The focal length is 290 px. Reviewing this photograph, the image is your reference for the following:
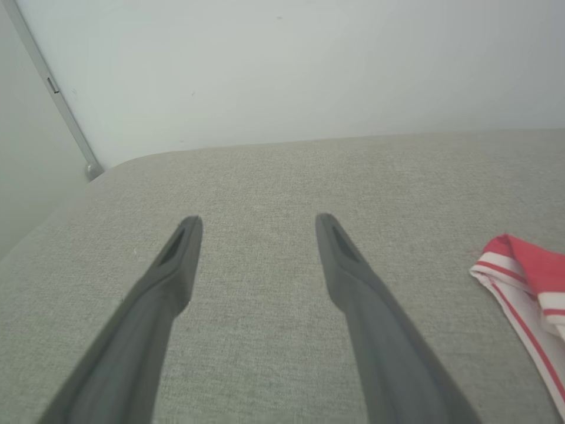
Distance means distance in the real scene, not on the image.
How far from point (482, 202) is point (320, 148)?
0.725 feet

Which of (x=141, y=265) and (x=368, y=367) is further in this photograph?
(x=141, y=265)

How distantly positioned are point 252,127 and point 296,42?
0.674 ft

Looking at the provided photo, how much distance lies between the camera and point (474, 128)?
0.598 m

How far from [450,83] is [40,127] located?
0.900 m

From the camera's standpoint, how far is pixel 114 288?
0.786 feet

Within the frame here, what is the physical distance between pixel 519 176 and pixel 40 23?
91.9cm

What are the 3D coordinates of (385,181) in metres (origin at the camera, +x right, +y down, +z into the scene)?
(0.112, -0.034, 0.314)

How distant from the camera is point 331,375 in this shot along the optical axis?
0.171 m

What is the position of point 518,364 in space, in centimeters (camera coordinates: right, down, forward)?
(13.4, 8.7, 16.3)

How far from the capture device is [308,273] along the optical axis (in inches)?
8.95

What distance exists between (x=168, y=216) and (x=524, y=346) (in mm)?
314

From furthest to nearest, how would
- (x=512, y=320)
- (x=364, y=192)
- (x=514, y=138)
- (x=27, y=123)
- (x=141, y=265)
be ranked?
(x=27, y=123) → (x=514, y=138) → (x=364, y=192) → (x=141, y=265) → (x=512, y=320)

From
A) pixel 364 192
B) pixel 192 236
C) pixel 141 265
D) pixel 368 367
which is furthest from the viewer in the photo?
pixel 364 192

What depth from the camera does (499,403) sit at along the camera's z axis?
0.497 ft

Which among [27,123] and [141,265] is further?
[27,123]

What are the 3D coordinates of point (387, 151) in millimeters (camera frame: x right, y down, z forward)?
(141, -82, 384)

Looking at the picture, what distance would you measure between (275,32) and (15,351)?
597mm

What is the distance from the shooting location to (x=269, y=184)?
341 mm

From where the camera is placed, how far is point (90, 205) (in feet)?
1.220

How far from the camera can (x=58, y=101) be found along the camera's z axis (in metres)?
0.676

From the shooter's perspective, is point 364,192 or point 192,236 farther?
point 364,192

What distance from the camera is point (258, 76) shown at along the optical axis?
1.958 ft
